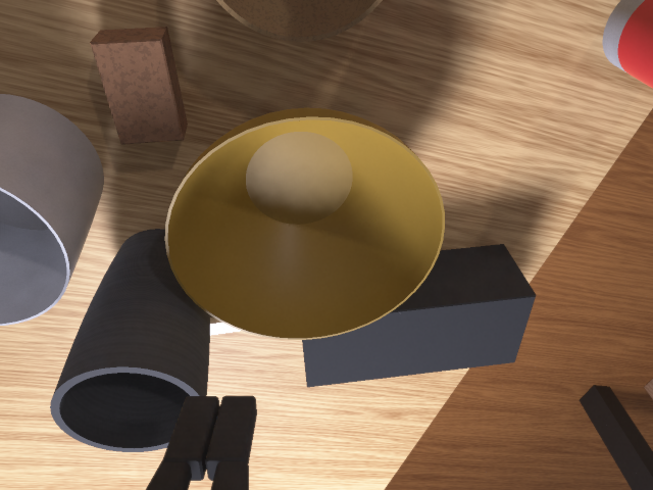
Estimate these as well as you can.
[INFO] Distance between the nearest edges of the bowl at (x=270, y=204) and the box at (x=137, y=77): 2.1 cm
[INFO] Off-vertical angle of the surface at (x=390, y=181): 35°
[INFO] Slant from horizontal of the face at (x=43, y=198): 90°
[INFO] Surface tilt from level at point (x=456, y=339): 0°
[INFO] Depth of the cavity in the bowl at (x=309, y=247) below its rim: 6.4 cm
